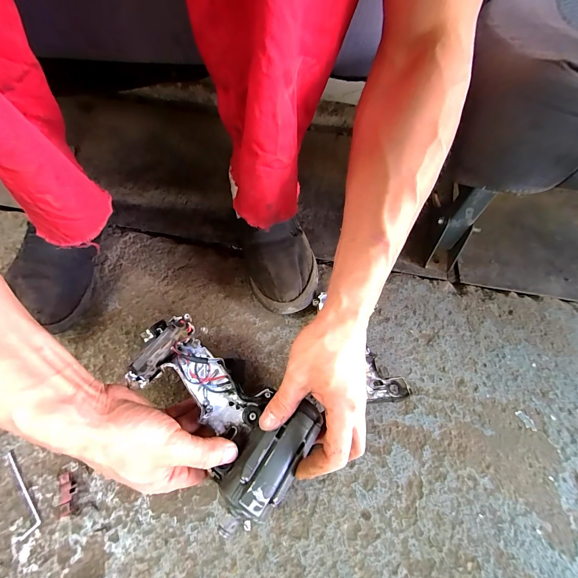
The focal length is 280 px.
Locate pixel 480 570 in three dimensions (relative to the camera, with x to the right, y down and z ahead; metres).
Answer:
(0.194, 0.285, 0.285)

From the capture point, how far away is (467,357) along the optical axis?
40.0 centimetres

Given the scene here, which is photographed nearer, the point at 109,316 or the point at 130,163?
the point at 109,316

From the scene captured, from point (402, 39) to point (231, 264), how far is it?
13.40 inches

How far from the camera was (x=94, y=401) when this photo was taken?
0.233 metres

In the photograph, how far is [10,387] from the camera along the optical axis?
0.646ft

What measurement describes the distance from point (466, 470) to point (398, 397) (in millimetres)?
106

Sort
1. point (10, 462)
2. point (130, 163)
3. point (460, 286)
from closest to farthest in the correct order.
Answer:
point (10, 462) → point (460, 286) → point (130, 163)

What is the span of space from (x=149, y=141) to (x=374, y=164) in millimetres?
533

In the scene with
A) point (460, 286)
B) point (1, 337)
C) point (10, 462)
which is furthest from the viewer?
point (460, 286)

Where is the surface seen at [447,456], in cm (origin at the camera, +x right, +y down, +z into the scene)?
(18.9, 20.0, 33.5)

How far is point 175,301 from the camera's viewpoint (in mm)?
418

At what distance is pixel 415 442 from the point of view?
1.119 ft

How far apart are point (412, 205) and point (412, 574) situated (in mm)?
362

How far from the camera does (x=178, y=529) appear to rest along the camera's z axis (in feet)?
0.945

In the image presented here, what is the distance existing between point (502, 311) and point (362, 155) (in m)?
0.363

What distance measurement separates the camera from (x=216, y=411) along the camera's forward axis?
0.305m

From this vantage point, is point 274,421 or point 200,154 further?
point 200,154

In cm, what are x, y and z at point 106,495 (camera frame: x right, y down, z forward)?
(-19.4, 21.9, 29.9)

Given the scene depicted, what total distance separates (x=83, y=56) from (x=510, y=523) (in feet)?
2.247

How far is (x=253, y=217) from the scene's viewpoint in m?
0.316

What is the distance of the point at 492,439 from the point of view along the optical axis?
0.348 metres

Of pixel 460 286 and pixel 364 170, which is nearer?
pixel 364 170
